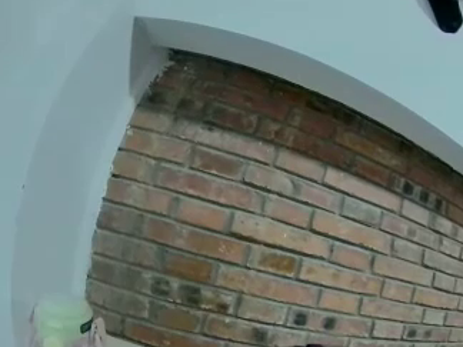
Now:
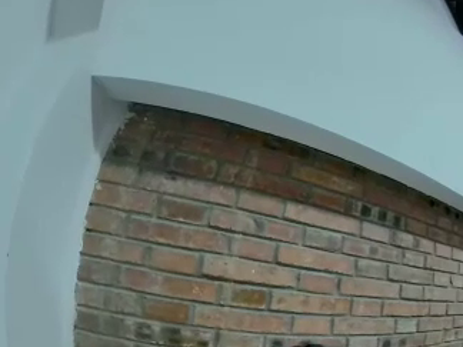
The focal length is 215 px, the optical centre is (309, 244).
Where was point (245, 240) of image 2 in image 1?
[279, 201]
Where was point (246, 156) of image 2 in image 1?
[288, 114]
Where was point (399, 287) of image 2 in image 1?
[432, 275]
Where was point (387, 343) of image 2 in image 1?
[413, 332]
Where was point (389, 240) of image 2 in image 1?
[428, 223]
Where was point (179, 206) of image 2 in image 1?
[213, 158]
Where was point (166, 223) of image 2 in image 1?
[198, 174]
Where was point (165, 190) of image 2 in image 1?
[199, 140]
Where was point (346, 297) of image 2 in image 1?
[378, 277]
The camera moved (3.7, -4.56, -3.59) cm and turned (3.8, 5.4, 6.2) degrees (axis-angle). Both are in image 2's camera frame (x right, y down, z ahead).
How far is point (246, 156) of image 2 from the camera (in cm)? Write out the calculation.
Same point in image 1: (288, 114)
Lens distortion: too large to triangulate
Depth ≈ 52.7 cm
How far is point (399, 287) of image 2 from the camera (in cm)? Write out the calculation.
Same point in image 1: (432, 275)
Lens distortion: too large to triangulate
Depth ≈ 69.8 cm
